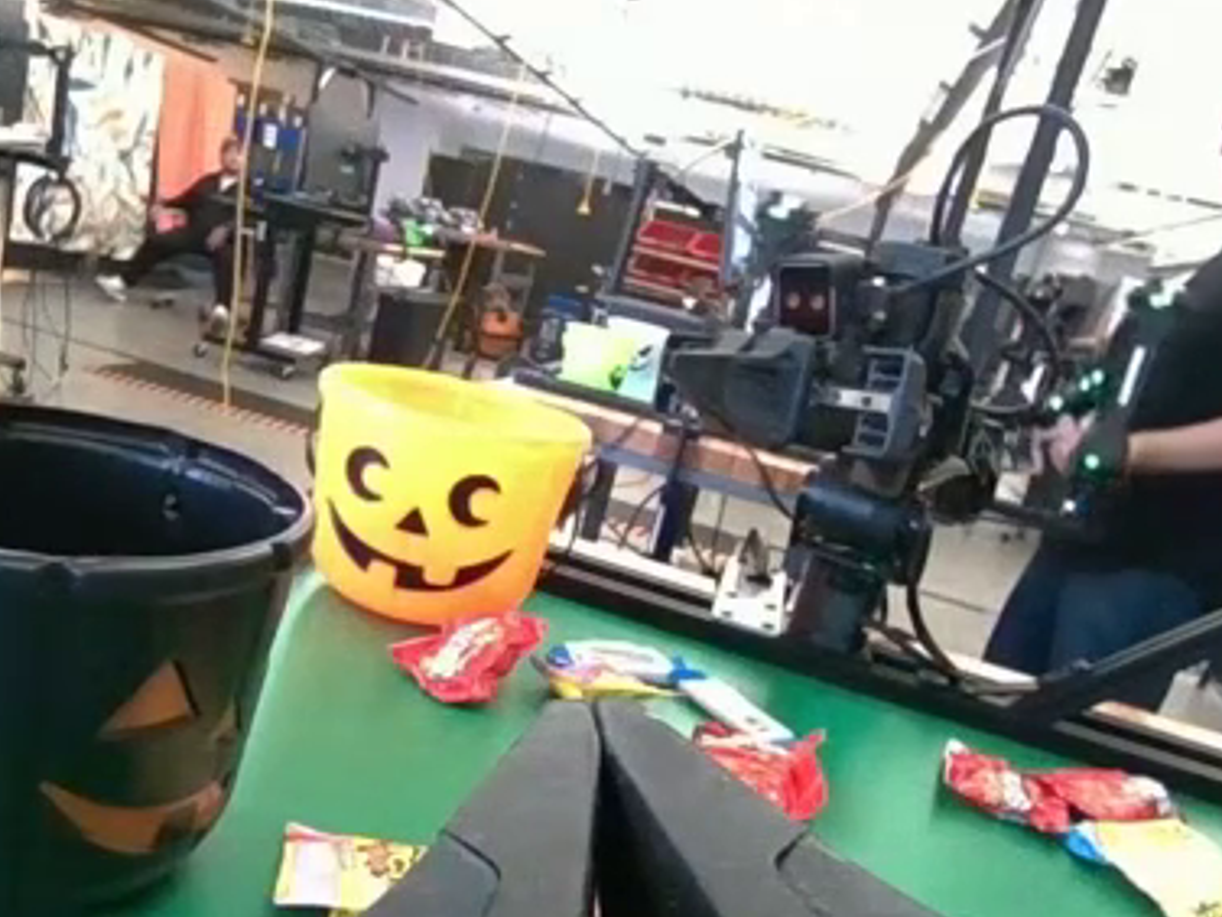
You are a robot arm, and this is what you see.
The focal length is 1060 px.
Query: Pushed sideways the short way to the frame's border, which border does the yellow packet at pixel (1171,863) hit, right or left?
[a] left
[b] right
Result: [b] right
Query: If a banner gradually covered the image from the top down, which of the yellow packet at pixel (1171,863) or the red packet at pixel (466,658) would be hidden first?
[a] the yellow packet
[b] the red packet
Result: [b] the red packet
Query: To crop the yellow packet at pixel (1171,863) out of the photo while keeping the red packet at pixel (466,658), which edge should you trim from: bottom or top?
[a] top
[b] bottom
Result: [b] bottom
